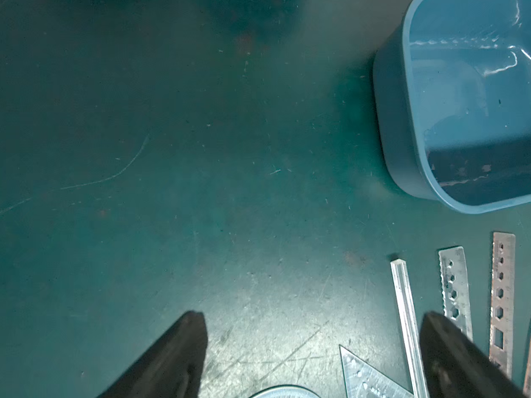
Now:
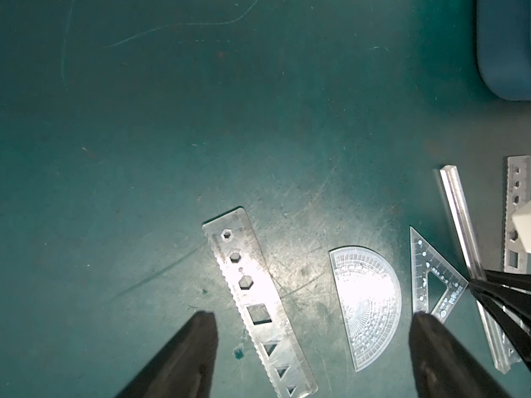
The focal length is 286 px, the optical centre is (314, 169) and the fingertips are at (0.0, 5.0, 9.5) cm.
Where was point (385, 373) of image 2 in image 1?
out of view
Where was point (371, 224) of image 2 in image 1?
[294, 356]
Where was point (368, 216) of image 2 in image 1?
[289, 347]
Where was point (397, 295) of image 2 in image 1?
out of view
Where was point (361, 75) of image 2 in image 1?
[265, 201]
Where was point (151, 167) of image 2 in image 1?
[20, 352]
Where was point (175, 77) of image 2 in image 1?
[47, 247]
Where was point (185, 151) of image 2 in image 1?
[62, 325]
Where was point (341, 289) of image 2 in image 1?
out of view
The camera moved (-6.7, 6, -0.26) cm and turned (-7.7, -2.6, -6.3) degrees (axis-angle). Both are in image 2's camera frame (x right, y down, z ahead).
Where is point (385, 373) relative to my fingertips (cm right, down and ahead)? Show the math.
In image 1: out of view, so can't triangulate
Estimated depth ≈ 25.9 cm
Right of the camera ≈ 6.4 cm
Down from the camera ≈ 17.3 cm
Offset = (right, down, depth) - fingertips = (6.4, 17.3, 25.9) - (0.0, 5.0, 9.5) = (6.4, 12.3, 16.4) cm
Would closing now pinch that exact spot? no
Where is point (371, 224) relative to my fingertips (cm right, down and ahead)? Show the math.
In image 1: (294, 356)
Lens distortion: small
With the camera's turn undone = (294, 356) rotated by (7.7, 2.6, 6.3) degrees = (291, 303)
Disparity in x = 291 - 371 = -80 px
Pixels from centre = 291 - 314 = -23 px
Depth = (focal length · move right - pixels from centre · move ahead) / disparity = (286 · (-6.7) - (-23) · (-0.26)) / (-80) = (-1916.2 - 5.98) / (-80) = -1922.18 / (-80) = 24.0 cm
Right of the camera ≈ 4.8 cm
Down from the camera ≈ 4.4 cm
Offset = (right, down, depth) - fingertips = (4.8, 4.4, 24.0) - (0.0, 5.0, 9.5) = (4.8, -0.6, 14.5) cm
Would closing now pinch that exact spot? no
